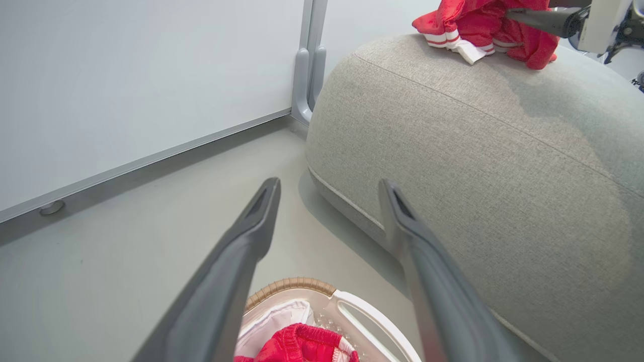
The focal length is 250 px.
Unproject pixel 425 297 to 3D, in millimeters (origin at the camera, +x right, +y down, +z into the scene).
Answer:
(27, 33, 64)

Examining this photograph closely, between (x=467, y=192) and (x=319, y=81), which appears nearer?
(x=467, y=192)

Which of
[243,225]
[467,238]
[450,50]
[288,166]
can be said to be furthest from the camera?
[288,166]

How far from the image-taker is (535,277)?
0.26m

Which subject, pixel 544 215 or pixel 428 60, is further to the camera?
pixel 428 60

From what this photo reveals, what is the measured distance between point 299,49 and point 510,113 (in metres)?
0.50

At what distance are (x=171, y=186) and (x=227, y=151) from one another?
160 millimetres

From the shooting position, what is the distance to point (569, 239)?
0.768 feet

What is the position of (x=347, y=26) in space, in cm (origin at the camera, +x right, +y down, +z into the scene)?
(7.3, -41.9, 69.3)

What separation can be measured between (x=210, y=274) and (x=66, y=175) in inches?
19.65

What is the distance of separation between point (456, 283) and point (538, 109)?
1.002 feet

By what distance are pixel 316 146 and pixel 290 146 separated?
10.94 inches

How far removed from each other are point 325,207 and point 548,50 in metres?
0.45

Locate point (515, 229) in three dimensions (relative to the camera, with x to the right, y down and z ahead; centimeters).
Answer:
(21.1, 6.2, 26.1)

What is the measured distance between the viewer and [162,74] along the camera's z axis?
405mm

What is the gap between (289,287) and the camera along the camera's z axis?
10.72 inches

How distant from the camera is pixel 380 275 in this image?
457 millimetres

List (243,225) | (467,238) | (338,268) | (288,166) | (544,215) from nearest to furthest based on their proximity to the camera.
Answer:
(243,225), (544,215), (467,238), (338,268), (288,166)

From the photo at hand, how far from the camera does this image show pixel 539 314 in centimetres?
27.4

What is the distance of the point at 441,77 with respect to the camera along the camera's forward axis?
0.989 feet

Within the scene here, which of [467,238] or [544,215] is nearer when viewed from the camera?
[544,215]

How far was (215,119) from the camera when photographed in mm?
538

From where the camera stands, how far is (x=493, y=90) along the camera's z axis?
0.925ft
